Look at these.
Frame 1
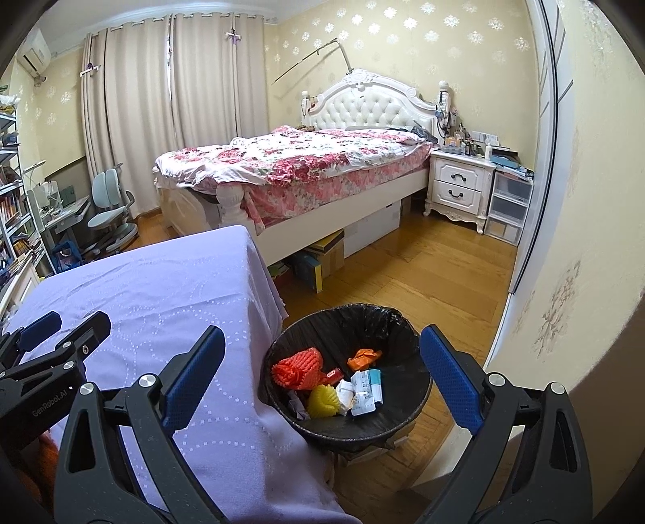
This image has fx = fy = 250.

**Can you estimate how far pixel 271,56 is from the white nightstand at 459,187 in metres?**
around 3.18 m

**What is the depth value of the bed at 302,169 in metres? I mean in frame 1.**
around 0.93 m

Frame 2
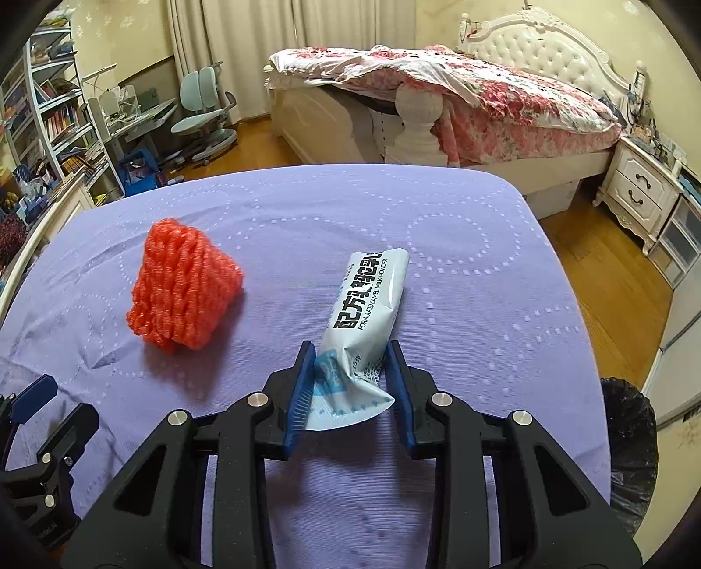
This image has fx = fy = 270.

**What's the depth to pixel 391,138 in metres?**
around 0.63 m

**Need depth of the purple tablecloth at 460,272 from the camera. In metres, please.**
around 0.15 m

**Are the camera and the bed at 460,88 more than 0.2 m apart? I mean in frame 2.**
yes

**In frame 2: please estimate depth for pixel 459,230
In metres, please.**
around 0.18 m

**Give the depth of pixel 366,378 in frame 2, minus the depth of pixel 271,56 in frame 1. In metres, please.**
-2.56 m

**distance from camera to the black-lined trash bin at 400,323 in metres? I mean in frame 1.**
around 0.42 m

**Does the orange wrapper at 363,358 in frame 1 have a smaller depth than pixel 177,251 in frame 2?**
no

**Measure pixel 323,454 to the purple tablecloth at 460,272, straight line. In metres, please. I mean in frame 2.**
around 0.12 m

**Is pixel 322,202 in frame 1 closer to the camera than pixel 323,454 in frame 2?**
no

